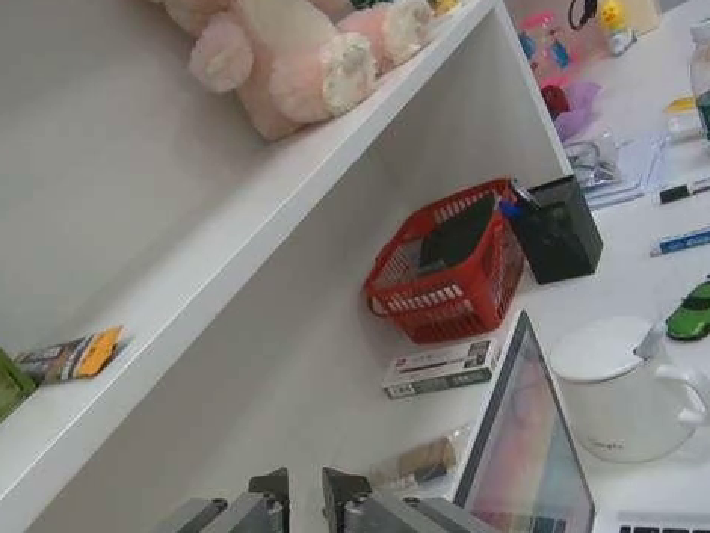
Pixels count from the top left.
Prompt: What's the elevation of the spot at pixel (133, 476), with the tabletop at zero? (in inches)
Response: 7.7

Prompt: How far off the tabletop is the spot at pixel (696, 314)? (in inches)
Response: 0.6

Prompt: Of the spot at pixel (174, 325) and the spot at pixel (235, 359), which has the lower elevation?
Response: spot at pixel (235, 359)

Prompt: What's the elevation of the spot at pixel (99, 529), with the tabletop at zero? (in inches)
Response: 7.5

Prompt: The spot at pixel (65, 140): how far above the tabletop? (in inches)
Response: 18.4

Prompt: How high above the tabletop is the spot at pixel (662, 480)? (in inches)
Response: 0.0

